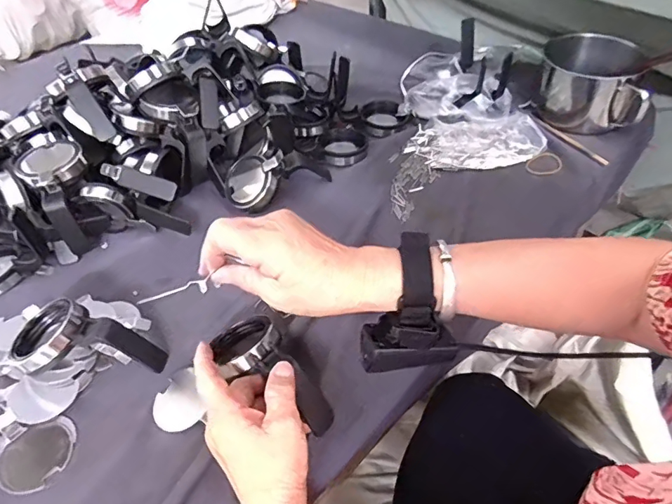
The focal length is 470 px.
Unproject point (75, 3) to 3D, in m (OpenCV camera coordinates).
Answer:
(-0.989, -0.948, 1.826)

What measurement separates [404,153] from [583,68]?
0.957 ft

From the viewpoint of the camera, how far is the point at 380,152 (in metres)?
0.66

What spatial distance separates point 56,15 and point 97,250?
1.97 metres

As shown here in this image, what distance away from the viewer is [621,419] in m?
0.68

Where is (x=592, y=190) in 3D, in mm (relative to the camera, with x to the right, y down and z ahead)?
(333, -80, 596)

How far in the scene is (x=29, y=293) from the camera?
1.728 feet

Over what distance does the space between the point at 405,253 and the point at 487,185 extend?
328 mm

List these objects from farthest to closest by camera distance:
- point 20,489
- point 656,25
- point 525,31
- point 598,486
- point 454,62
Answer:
1. point 525,31
2. point 454,62
3. point 656,25
4. point 20,489
5. point 598,486

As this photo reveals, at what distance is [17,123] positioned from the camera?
581mm

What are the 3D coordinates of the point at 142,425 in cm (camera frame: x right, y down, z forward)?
(-16.7, 15.1, 41.5)

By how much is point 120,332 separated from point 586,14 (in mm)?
694

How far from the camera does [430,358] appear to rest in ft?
1.15

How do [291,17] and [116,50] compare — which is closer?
[116,50]

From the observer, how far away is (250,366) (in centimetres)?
40.7

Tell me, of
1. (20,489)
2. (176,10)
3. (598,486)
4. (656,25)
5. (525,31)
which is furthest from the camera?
(176,10)

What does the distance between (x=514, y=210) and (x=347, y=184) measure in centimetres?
22.5

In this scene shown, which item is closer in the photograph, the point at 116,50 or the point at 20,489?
the point at 20,489

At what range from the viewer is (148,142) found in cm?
58.7

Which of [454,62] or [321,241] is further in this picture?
[454,62]

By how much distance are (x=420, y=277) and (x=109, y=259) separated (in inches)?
15.41

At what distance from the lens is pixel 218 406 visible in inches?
13.61

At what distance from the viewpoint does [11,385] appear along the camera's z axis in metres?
0.45
